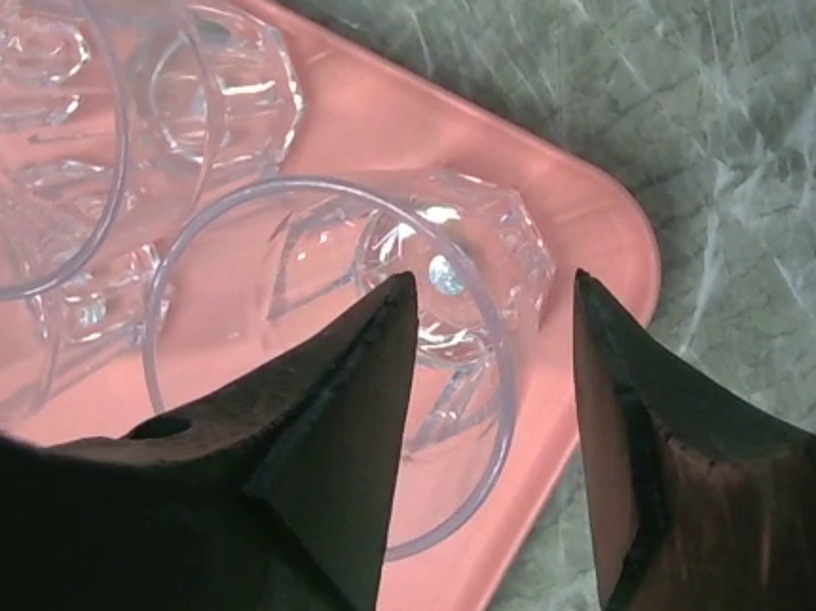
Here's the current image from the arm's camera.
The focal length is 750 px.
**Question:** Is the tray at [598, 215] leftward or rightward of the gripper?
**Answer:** right

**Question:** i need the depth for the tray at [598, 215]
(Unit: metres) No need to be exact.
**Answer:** 0.22

